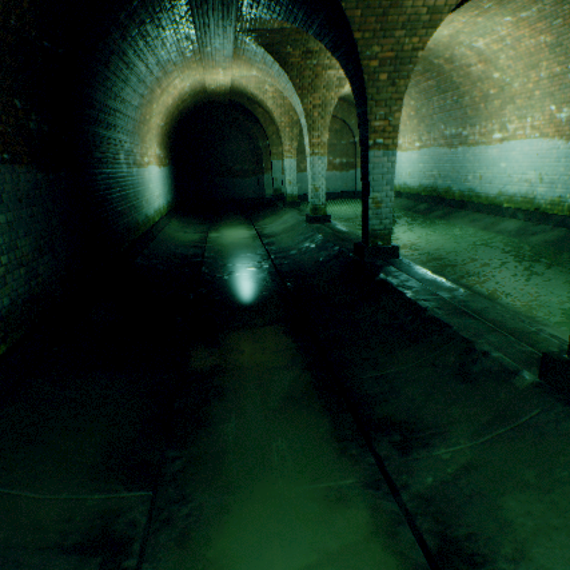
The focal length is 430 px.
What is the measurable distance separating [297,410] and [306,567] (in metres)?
1.66

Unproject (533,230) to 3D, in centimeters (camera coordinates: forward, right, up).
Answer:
(1021, 575, 123)

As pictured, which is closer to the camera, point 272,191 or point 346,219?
point 346,219

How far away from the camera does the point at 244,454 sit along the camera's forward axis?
11.1 feet

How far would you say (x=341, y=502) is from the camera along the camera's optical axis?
2839 mm

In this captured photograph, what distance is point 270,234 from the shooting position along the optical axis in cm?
1328

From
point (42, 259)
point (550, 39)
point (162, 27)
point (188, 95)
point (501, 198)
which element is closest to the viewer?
point (42, 259)

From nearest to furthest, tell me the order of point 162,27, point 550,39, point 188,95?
1. point 162,27
2. point 550,39
3. point 188,95

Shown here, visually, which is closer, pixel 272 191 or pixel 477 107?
pixel 477 107

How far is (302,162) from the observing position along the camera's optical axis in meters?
21.9

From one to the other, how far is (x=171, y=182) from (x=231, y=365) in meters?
14.7

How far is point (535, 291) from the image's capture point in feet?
23.0

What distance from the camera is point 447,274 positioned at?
7648mm

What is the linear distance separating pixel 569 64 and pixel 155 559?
11080 mm

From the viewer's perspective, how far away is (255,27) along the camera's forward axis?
9165mm

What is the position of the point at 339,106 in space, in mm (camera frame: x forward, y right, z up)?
(21041, 2575, 8423)

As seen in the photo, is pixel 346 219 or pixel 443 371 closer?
pixel 443 371

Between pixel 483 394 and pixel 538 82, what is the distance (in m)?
9.39

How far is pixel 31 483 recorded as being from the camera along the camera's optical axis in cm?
279

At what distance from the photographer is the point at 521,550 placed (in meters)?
2.26

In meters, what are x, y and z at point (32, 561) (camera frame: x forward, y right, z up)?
(2.27, -1.43, -1.56)

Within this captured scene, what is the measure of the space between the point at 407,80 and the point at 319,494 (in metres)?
6.27

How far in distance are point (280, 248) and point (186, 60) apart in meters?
5.29
